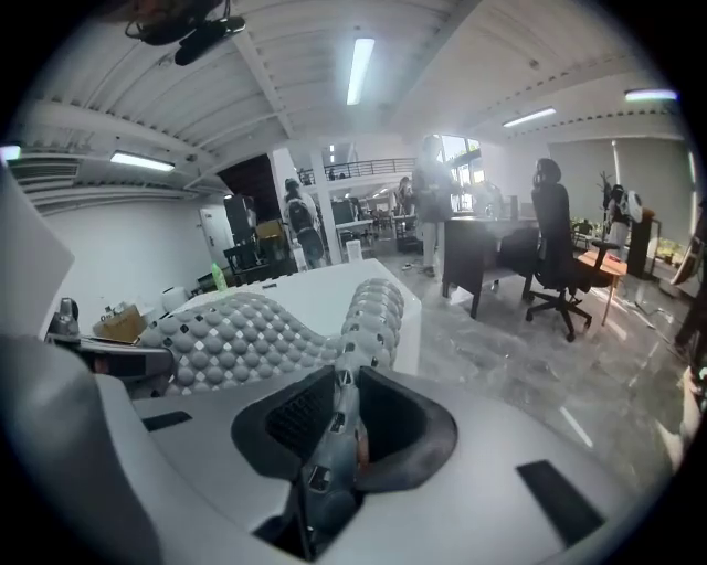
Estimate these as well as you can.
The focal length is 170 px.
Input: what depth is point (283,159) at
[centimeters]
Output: approximately 321 cm
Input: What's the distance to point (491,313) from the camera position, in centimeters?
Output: approximately 111 cm
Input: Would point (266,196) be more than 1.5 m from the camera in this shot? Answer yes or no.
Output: yes
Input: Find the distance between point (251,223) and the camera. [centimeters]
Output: approximately 311 cm
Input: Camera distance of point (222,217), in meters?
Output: approximately 4.17 m
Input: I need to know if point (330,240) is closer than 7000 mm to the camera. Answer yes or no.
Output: yes
